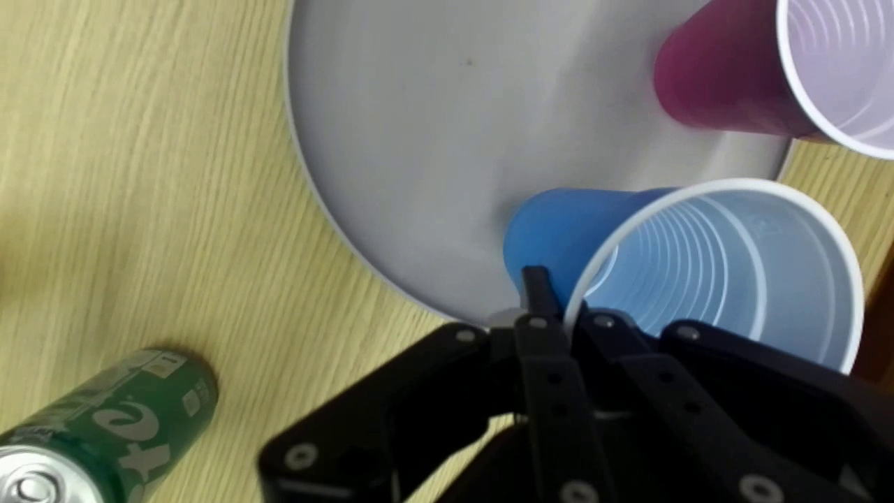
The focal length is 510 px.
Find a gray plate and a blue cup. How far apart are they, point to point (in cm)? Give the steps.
Gray plate: at (473, 103), depth ≈ 27.0 cm
Blue cup: at (724, 252), depth ≈ 18.0 cm
Difference in the image plane ≈ 11.5 cm
Depth difference = 27.0 - 18.0 = 9.0 cm
Total distance = √(difference in the image plane² + depth difference²) = √(11.5² + 9.0²) = 14.6 cm
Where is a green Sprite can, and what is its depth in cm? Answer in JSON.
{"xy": [91, 453], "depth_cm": 18.4}
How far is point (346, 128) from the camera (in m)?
0.262
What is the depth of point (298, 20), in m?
0.256
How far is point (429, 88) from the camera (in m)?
0.266
